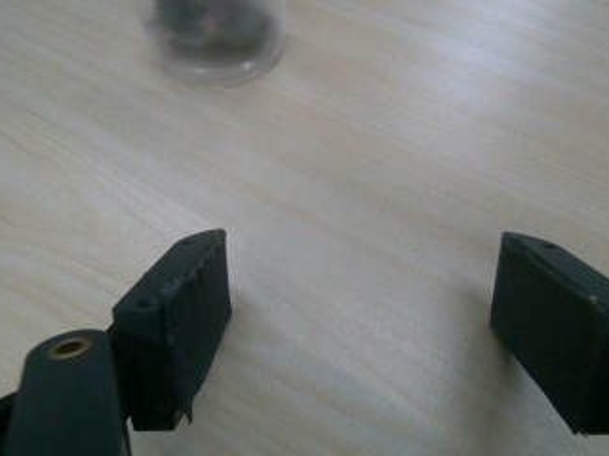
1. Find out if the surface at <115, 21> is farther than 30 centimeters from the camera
no
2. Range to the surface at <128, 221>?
12.7 centimeters.
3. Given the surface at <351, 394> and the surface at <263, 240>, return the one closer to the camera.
It's the surface at <351, 394>.
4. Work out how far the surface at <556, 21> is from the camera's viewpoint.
Around 16.9 centimeters.
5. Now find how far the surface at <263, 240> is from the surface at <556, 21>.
Close to 15.6 centimeters.
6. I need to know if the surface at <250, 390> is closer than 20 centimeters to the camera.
yes
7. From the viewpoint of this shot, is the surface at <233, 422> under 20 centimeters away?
yes
